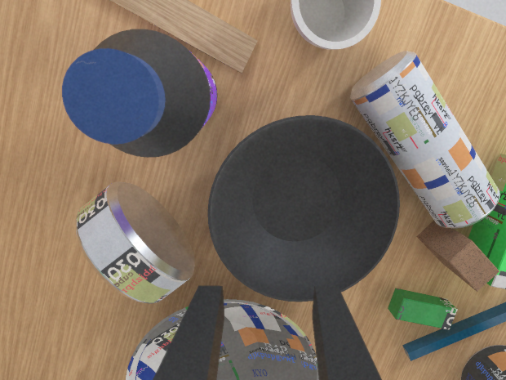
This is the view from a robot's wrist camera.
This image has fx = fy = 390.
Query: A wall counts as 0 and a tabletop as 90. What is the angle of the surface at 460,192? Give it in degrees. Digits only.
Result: 77
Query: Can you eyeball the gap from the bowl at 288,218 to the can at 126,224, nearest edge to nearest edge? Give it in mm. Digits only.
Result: 20
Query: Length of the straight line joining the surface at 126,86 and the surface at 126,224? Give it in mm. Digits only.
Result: 131
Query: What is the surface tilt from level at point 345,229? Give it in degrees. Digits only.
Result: 41
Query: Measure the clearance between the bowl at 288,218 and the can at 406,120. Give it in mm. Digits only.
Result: 11
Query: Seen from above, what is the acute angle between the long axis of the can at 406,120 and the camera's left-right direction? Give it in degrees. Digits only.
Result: 51
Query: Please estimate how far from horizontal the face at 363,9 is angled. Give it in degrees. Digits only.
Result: 80
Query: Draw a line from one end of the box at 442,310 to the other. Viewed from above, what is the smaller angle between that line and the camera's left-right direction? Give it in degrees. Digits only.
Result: 15
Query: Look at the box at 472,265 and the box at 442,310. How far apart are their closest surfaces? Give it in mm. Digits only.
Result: 33
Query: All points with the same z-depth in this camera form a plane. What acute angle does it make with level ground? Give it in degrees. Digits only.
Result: 14
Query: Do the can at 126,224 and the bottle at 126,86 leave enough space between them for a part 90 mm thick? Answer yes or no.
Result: no
